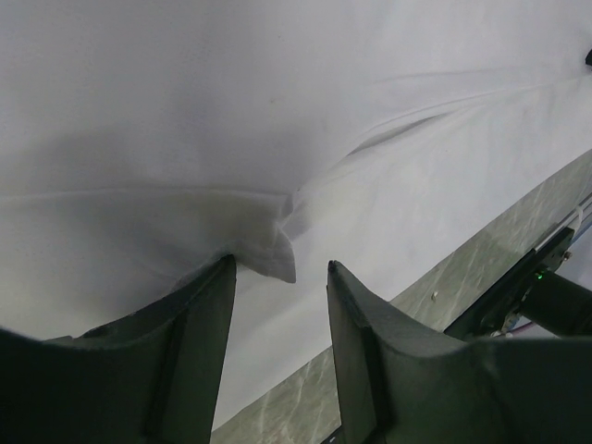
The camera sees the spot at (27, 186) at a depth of 0.100 m.
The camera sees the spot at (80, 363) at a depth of 0.046 m.
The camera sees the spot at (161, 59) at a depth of 0.106 m.
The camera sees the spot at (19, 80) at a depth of 0.089 m.
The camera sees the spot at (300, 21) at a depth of 0.127 m.
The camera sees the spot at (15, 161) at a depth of 0.096 m.
